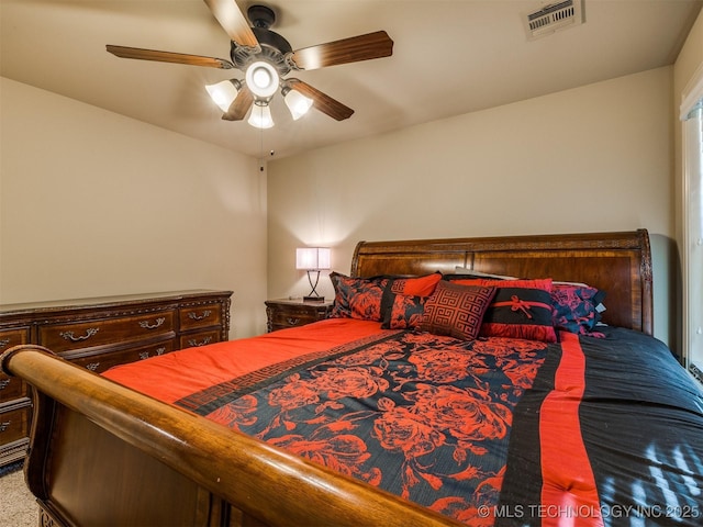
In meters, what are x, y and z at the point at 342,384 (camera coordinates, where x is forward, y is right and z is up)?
(1.22, -0.03, -0.44)

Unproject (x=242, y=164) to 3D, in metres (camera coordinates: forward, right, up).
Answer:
(4.13, -1.34, 1.22)

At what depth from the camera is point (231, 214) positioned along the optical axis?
4.01 metres

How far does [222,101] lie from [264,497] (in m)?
2.28

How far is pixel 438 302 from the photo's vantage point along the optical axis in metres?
2.09

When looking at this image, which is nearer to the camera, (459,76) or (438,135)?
(459,76)

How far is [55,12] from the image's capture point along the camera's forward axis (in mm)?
1808

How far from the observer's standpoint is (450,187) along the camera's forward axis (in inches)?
123

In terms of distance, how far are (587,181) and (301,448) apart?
2.80 metres

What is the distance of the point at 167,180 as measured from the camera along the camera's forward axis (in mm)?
3385

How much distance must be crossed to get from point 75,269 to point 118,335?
764mm

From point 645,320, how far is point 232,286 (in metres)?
3.79

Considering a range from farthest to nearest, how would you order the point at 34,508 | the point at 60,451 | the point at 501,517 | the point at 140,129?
the point at 140,129 > the point at 34,508 > the point at 60,451 > the point at 501,517

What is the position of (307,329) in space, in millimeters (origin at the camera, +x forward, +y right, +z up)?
(2207, -291, -435)

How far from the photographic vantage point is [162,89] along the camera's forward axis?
8.48 ft

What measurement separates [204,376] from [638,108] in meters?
3.22

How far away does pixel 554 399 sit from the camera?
1087 mm

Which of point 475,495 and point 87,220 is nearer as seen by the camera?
point 475,495

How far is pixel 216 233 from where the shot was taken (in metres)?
3.85

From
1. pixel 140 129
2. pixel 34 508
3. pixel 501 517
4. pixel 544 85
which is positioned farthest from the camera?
pixel 140 129

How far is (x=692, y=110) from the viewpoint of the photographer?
1843 millimetres

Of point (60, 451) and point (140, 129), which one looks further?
point (140, 129)

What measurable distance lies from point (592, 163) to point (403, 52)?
1.64 metres
